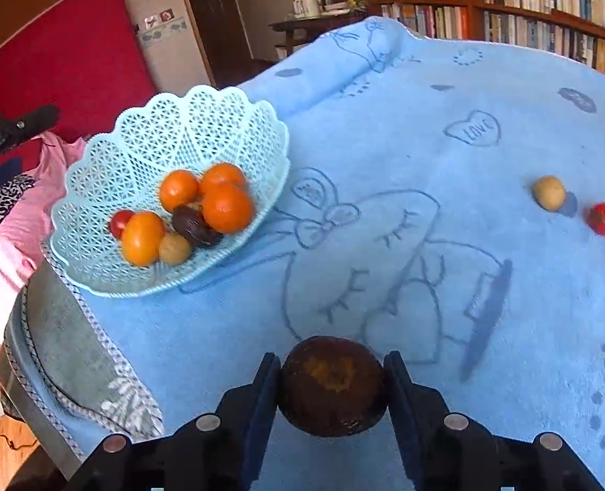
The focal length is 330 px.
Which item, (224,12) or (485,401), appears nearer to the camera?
(485,401)

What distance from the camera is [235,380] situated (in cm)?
16.6

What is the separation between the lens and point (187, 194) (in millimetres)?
246

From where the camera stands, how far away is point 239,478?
5.8 centimetres

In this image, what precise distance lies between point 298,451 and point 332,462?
0.68 inches

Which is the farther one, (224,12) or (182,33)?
(224,12)

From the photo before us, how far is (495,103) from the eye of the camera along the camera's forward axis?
0.320 metres

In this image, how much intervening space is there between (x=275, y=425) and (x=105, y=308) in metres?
0.172

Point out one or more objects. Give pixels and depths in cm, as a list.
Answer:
- blue towel [441, 273]: 18.1 cm
- tan fruit [549, 193]: 18.9 cm
- pale blue lattice basket [177, 126]: 30.0 cm
- dark brown round fruit [333, 386]: 9.8 cm
- red fruit [603, 218]: 15.8 cm
- grey cloth [66, 347]: 20.9 cm

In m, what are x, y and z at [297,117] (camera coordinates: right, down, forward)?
(-0.009, -0.155, 0.372)

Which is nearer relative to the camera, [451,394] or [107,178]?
[451,394]

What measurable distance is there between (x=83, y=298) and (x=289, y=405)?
229 millimetres

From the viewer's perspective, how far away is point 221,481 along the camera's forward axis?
0.058 metres

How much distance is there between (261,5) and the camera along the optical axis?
3650 millimetres

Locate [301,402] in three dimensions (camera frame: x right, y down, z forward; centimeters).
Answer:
(-0.1, 5.1, 9.8)

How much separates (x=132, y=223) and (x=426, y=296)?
219 millimetres

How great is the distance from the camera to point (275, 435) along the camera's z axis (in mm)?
139

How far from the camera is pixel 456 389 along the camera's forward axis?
132 mm
